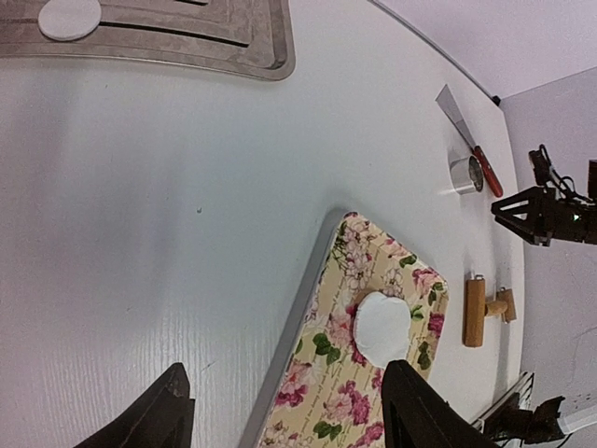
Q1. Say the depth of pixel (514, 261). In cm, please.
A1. 58.6 cm

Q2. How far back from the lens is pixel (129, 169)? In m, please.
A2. 0.207 m

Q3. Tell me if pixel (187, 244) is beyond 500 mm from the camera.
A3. No

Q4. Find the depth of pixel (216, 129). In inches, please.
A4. 9.8 in

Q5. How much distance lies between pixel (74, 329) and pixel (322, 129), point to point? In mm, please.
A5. 281 mm

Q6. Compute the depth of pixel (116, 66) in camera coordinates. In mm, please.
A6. 207 mm

